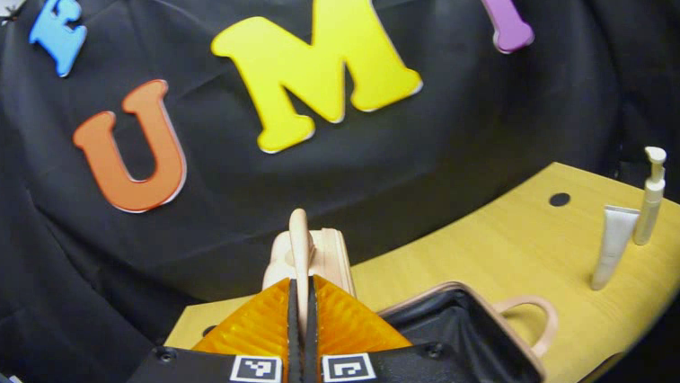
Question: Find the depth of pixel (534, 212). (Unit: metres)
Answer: 0.497

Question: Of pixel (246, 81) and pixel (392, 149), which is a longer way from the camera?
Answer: pixel (392, 149)

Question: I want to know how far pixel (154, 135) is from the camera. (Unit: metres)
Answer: 0.518

